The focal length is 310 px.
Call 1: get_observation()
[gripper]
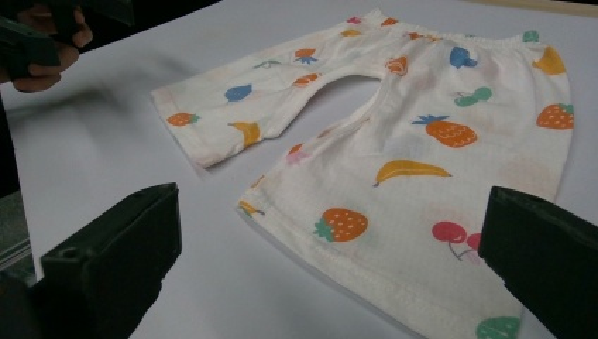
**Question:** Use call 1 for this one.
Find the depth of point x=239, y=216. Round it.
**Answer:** 8 in

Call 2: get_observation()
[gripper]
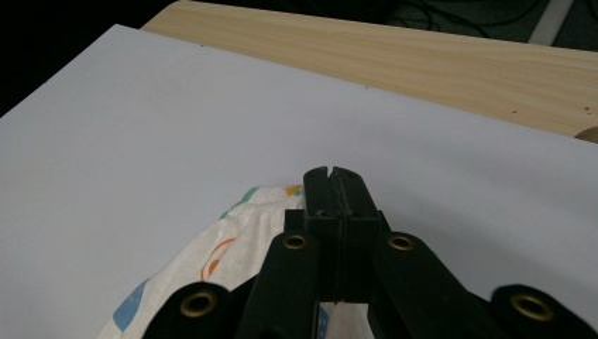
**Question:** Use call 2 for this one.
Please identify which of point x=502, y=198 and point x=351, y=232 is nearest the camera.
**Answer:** Point x=351, y=232

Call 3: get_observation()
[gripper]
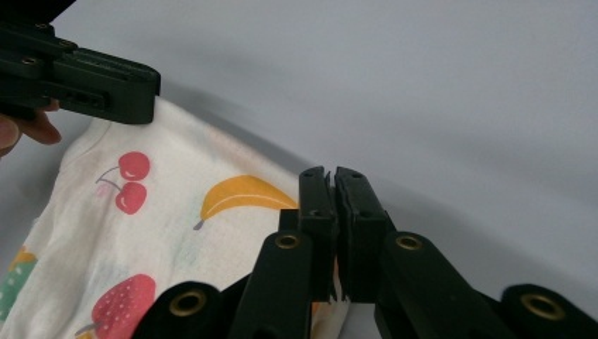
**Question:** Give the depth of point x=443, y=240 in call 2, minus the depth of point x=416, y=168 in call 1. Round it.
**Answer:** -2 in

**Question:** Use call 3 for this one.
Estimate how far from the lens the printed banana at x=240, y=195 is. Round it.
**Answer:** 5 in

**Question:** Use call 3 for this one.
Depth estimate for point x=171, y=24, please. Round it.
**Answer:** 11 in

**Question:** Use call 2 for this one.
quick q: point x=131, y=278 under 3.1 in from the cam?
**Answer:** No

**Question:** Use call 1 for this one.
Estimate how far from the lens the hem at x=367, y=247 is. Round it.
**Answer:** 6 in

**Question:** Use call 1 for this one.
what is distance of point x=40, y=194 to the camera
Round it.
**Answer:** 10 in

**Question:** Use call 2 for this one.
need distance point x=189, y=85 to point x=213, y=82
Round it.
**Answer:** 1 in

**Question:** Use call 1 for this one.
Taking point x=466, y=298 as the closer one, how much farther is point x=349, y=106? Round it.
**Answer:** 5 in

